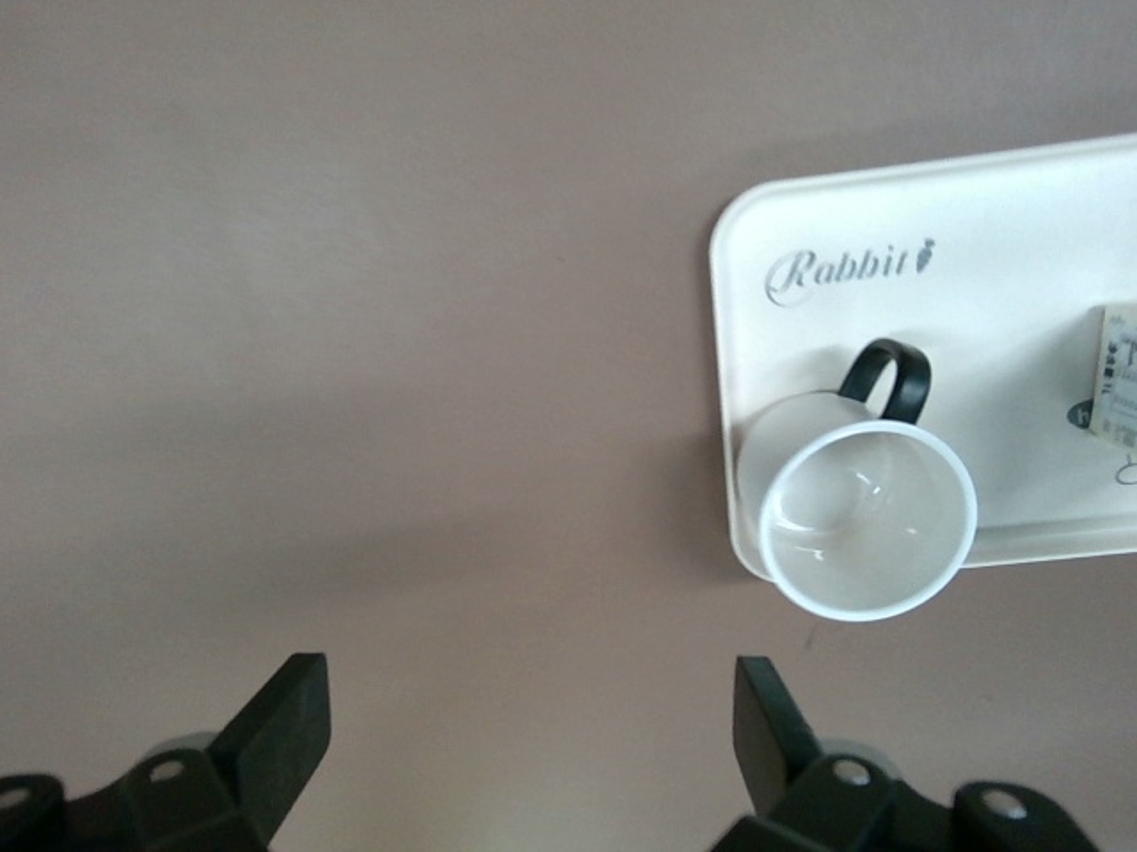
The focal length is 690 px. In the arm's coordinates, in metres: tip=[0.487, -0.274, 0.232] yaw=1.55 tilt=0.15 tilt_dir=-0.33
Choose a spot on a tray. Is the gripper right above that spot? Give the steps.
Tray: pixel (988, 258)
Where the gripper would land: (575, 447)
Offset right in the image ≈ 0.217 m
Offset up in the image ≈ 0.101 m
Image right, in the arm's axes = (cos(yaw), sin(yaw)) = (cos(1.55), sin(1.55)) = (0.021, 1.000)
Image up, in the arm's axes = (-sin(yaw), cos(yaw)) = (-1.000, 0.021)
Move = offset right × image right + offset up × image up = 0.217 × (0.021, 1.000) + 0.101 × (-1.000, 0.021) = (-0.096, 0.219) m
Goal = tip + move = (0.487, -0.274) + (-0.096, 0.219) = (0.391, -0.055) m
Length of the move = √((-0.096)² + 0.219²) = 0.239 m
Lined up (within 0.02 m)? 0.239 ≥ 0.02, so no
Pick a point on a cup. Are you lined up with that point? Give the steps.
Cup: pixel (855, 497)
Where the gripper would land: (575, 447)
Offset right in the image ≈ 0.160 m
Offset up in the image ≈ -0.032 m
Image right, in the arm's axes = (cos(yaw), sin(yaw)) = (cos(1.55), sin(1.55)) = (0.021, 1.000)
Image up, in the arm's axes = (-sin(yaw), cos(yaw)) = (-1.000, 0.021)
Move = offset right × image right + offset up × image up = 0.160 × (0.021, 1.000) + (-0.032) × (-1.000, 0.021) = (0.035, 0.159) m
Goal = tip + move = (0.487, -0.274) + (0.035, 0.159) = (0.522, -0.115) m
Length of the move = √(0.035² + 0.159²) = 0.163 m
Lined up (within 0.02 m)? 0.163 ≥ 0.02, so no
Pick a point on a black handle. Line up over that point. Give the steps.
Black handle: pixel (914, 371)
Where the gripper would land: (575, 447)
Offset right in the image ≈ 0.153 m
Offset up in the image ≈ 0.052 m
Image right, in the arm's axes = (cos(yaw), sin(yaw)) = (cos(1.55), sin(1.55)) = (0.021, 1.000)
Image up, in the arm's axes = (-sin(yaw), cos(yaw)) = (-1.000, 0.021)
Move = offset right × image right + offset up × image up = 0.153 × (0.021, 1.000) + 0.052 × (-1.000, 0.021) = (-0.049, 0.154) m
Goal = tip + move = (0.487, -0.274) + (-0.049, 0.154) = (0.438, -0.120) m
Length of the move = √((-0.049)² + 0.154²) = 0.162 m
Lined up already (within 0.02 m)? 0.162 ≥ 0.02, so no
